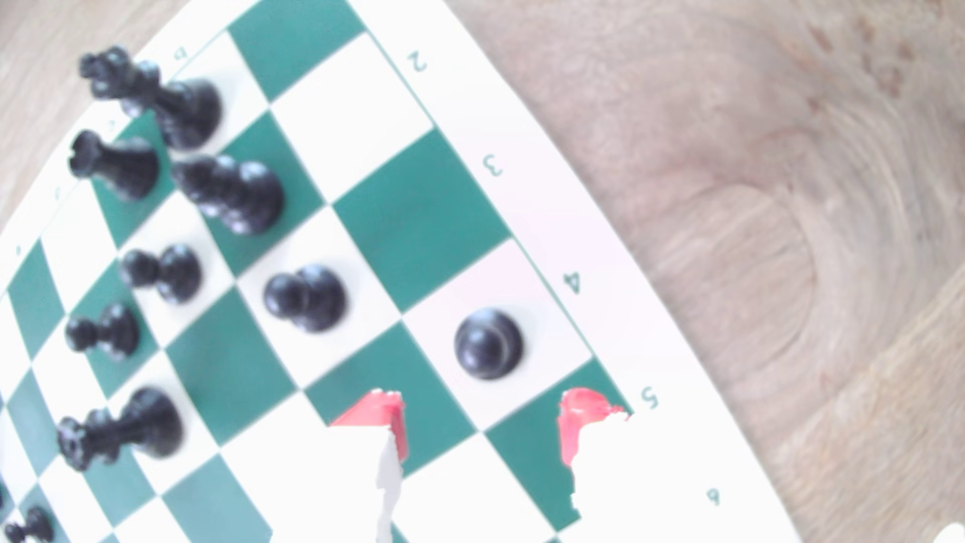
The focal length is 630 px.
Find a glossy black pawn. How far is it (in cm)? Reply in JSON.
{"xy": [487, 334], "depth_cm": 14.9}
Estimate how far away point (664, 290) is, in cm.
16.3
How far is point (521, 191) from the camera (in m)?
0.164
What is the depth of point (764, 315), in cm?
16.2
